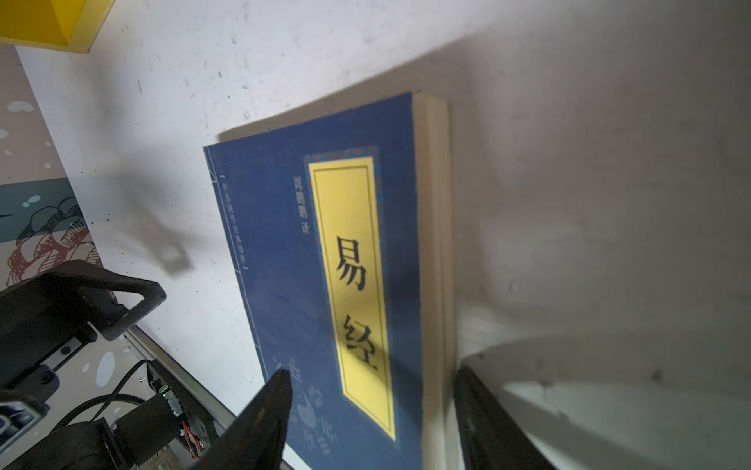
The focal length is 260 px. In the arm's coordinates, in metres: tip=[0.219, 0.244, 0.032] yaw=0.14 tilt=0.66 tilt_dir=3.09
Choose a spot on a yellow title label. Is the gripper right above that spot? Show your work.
Yellow title label: pixel (353, 285)
Going straight down, the gripper lands at: (375, 377)
Gap right in the image ≈ -0.010 m
Gap up in the image ≈ 0.032 m
Image right, in the arm's axes = (cos(yaw), sin(yaw)) = (cos(0.14), sin(0.14)) = (0.990, 0.140)
Image up, in the arm's axes = (-sin(yaw), cos(yaw)) = (-0.140, 0.990)
Move = gap right × image right + gap up × image up = -0.010 × (0.990, 0.140) + 0.032 × (-0.140, 0.990) = (-0.014, 0.030) m
New position = tip + move = (0.219, 0.244) + (-0.014, 0.030) = (0.205, 0.274) m
Length of the move = √((-0.014)² + 0.030²) = 0.033 m
Lined up (within 0.02 m)? 0.033 ≥ 0.02, so no
